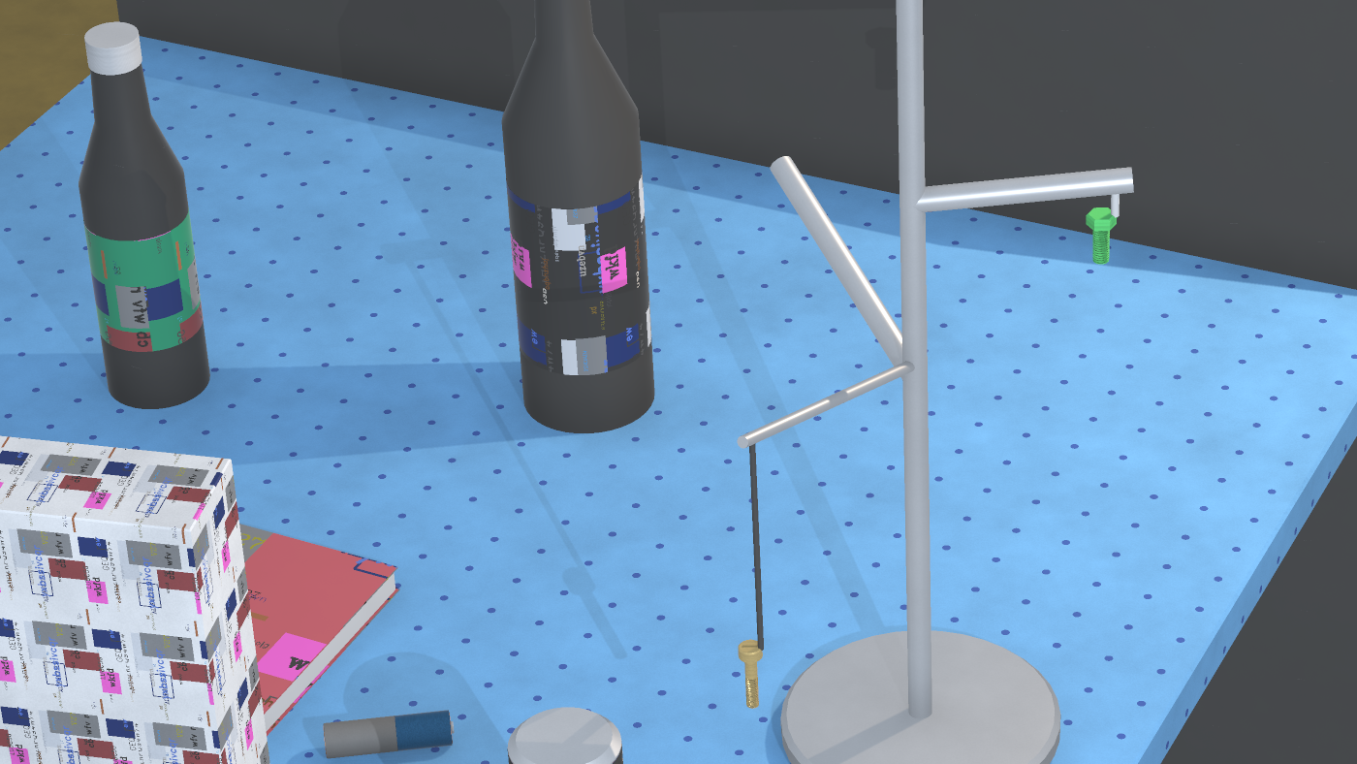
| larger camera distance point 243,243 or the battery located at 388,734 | point 243,243 |
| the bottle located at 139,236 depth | 2.3 metres |
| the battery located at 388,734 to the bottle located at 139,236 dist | 0.4 metres |
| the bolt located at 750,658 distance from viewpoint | 1.9 metres |
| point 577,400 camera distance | 2.3 metres |
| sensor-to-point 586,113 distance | 2.3 metres |
